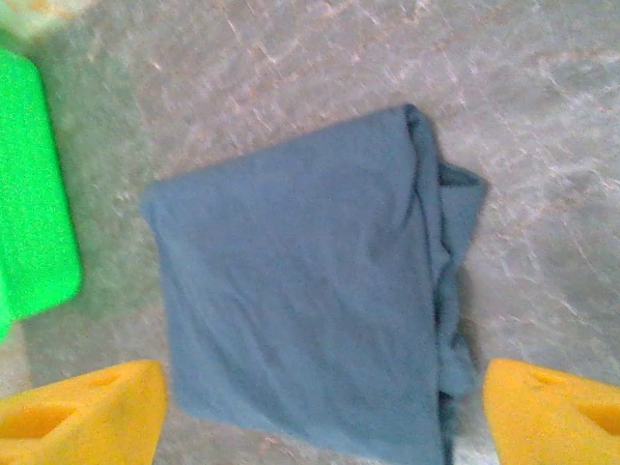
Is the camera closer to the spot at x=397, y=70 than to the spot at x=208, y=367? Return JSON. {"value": true}
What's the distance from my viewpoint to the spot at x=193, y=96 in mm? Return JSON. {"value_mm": 369}
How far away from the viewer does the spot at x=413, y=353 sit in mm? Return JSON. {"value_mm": 250}
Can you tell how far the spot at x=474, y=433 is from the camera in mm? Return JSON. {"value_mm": 256}
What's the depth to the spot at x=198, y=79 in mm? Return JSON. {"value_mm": 364}
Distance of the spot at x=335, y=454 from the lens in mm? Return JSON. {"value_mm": 316}
